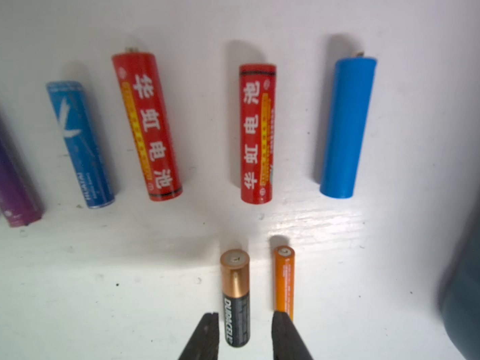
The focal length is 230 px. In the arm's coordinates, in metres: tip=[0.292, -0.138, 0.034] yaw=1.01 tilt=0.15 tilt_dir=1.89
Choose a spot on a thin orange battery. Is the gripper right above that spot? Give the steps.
Thin orange battery: pixel (284, 279)
Going straight down, the gripper lands at: (246, 298)
Gap right in the image: about 0.019 m
Gap up in the image: about 0.006 m
Image right, in the arm's axes = (cos(yaw), sin(yaw)) = (cos(1.01), sin(1.01)) = (0.532, 0.847)
Image up, in the arm's axes = (-sin(yaw), cos(yaw)) = (-0.847, 0.532)
Move = gap right * image right + gap up * image up = 0.019 * (0.532, 0.847) + 0.006 * (-0.847, 0.532) = (0.005, 0.019) m
New position = tip + move = (0.292, -0.138) + (0.005, 0.019) = (0.297, -0.119) m
Distance to move = sqrt(0.005^2 + 0.019^2) = 0.01965 m
Lined up (within 0.02 m)? 0.01965 < 0.02, so yes
